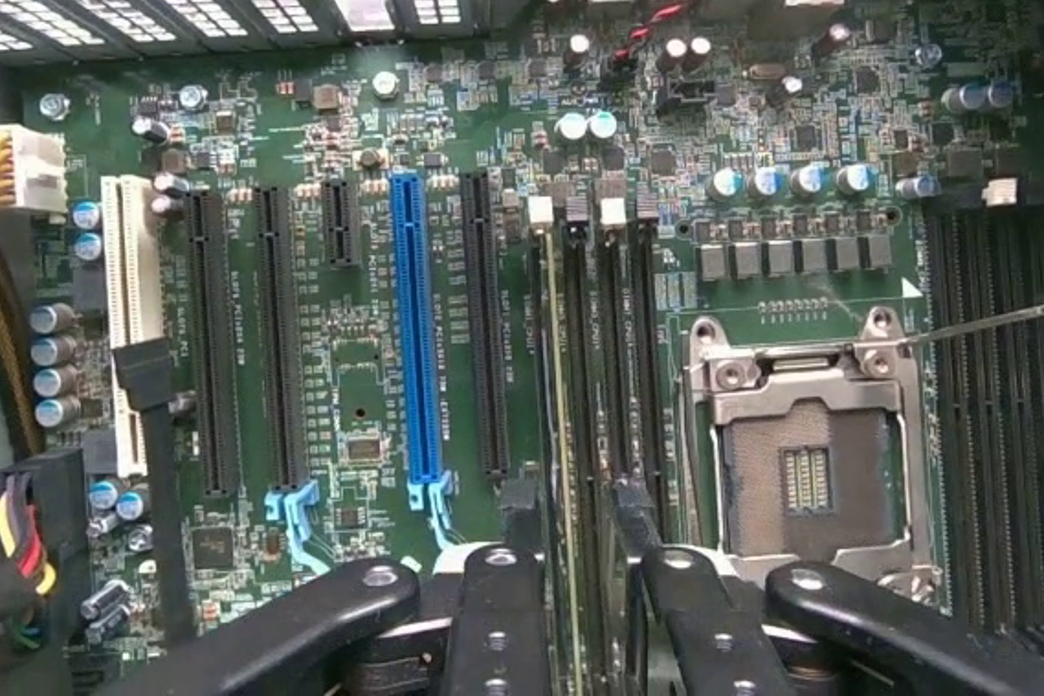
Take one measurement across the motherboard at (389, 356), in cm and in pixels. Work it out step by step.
Real span ≈ 27.1 cm
Opposite edges: (41, 386), (929, 310)
Span in pixels = √((929 - 41)² + (386 - 310)²) = 891 px
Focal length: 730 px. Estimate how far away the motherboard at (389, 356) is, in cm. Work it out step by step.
Depth = focal length · real span / span in pixels = 730 · 27.1 / 891 = 22.2 cm
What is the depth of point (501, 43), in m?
0.224
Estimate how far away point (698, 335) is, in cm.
22.4
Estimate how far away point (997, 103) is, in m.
0.221
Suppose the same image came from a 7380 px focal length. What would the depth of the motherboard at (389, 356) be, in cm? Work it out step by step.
Depth = focal length · real span / span in pixels = 7380 · 27.1 / 891 = 224.5 cm
